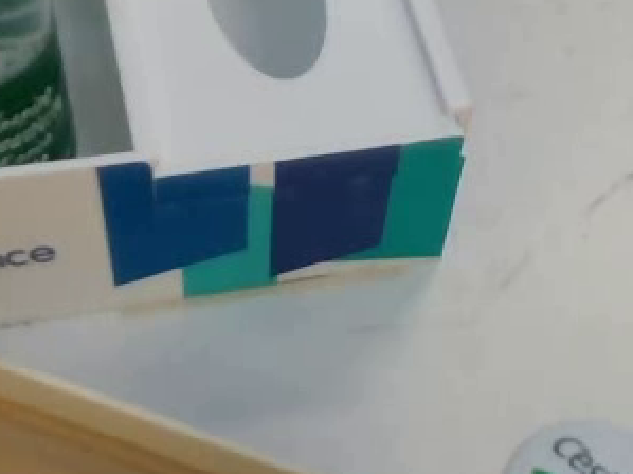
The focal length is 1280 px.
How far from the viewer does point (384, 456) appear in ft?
1.40

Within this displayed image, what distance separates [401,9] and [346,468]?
156mm

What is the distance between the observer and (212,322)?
453 mm

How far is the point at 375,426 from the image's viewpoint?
0.43 metres

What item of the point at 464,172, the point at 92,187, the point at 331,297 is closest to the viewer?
the point at 92,187

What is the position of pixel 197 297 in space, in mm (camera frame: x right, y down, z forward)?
(-42, 22, 458)

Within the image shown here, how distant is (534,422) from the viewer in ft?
1.43

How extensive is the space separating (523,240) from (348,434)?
106 mm

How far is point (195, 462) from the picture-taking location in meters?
0.41

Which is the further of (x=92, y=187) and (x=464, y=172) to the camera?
(x=464, y=172)

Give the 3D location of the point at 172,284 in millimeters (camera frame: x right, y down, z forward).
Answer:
(-50, 17, 449)

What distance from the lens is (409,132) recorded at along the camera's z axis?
1.339 feet

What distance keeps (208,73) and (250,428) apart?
0.12 meters

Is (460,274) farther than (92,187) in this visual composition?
Yes

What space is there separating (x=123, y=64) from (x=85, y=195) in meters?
0.04

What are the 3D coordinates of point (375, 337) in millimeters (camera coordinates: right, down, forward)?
(21, 36, 453)

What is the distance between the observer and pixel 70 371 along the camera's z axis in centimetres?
43.9

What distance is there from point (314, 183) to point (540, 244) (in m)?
0.11

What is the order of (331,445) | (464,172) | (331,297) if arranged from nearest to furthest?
(331,445)
(331,297)
(464,172)

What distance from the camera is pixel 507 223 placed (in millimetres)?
484

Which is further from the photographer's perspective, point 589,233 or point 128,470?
point 589,233

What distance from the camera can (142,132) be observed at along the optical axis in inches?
15.70
